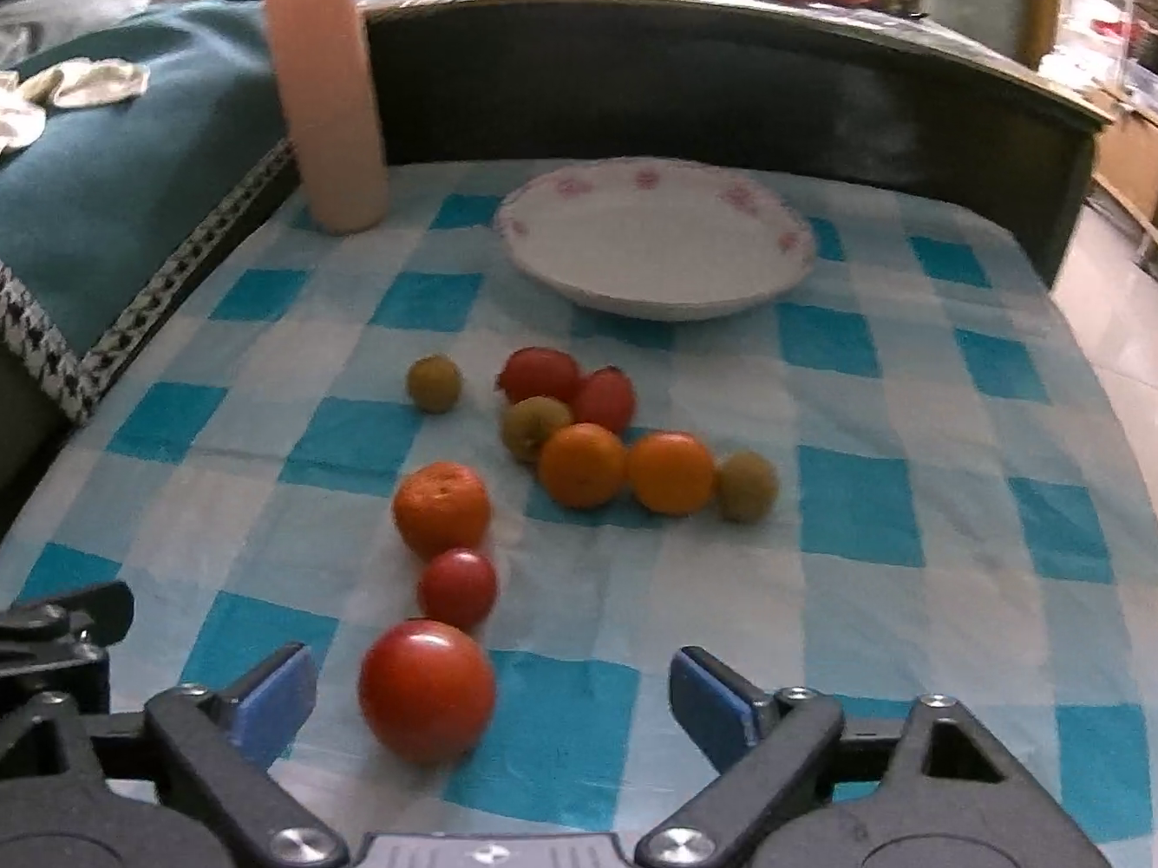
Real-world size, the tomato near column 426, row 690 vs the yellow-green fruit near column 431, row 381: the larger one is the tomato.
the tomato near column 426, row 690 is the destination; in depth from the camera, the yellow-green fruit near column 431, row 381 goes closer
Left/right direction to push the tomato near column 426, row 690 to the cloth near column 961, row 533: right.
The horizontal direction the cloth near column 961, row 533 must move in the image to reach the yellow-green fruit near column 431, row 381 is left.
Sliding the cloth near column 961, row 533 over to the tomato near column 426, row 690 would move it in the image in this vertical direction: down.
In image terms, the vertical direction the cloth near column 961, row 533 must move to reach the yellow-green fruit near column 431, row 381 is up.
